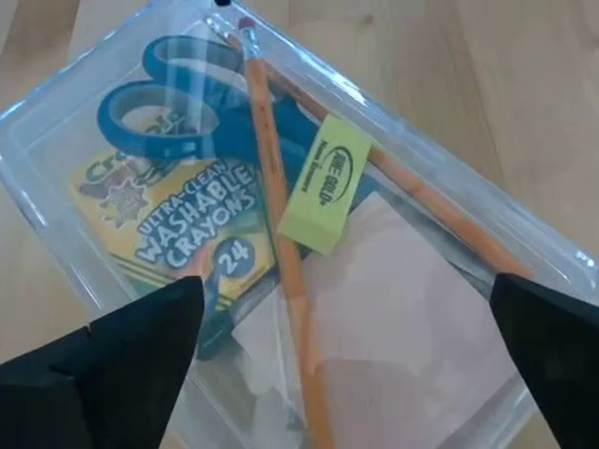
<question>Which way is the thin orange pencil at (288, 262) from the gripper, left or right?</question>
<answer>left</answer>
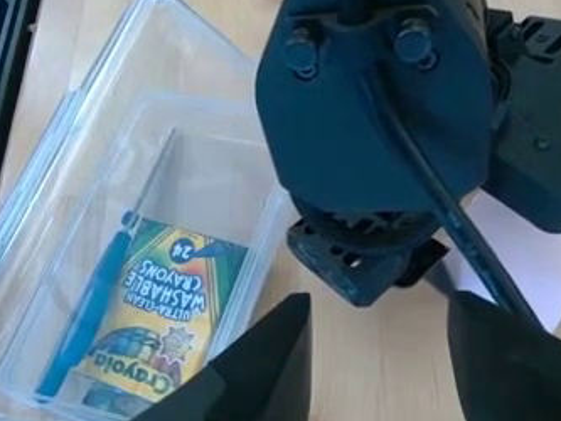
<question>Which way is the yellow-green crayon box at (147, 351) from the gripper, left or right?</question>
<answer>left</answer>
